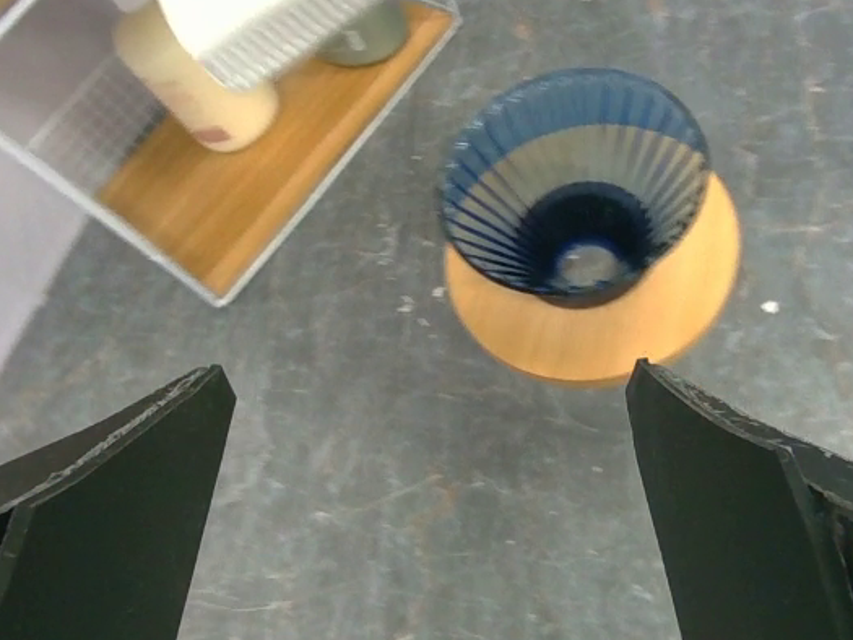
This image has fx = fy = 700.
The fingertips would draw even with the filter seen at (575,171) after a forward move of 15 cm.
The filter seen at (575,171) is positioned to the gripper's right.
